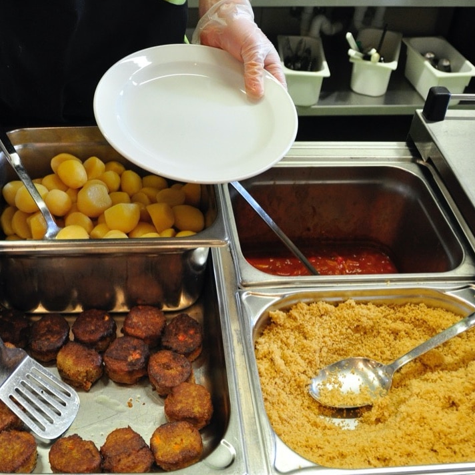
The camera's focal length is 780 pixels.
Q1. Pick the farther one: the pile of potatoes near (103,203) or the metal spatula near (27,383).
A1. pile of potatoes

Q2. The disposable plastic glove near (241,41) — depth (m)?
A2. 0.967

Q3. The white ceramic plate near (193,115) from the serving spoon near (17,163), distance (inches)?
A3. 8.9

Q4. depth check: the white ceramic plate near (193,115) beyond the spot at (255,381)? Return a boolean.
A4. True

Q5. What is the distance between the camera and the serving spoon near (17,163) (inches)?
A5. 37.7

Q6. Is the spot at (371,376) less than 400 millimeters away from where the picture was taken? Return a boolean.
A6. False

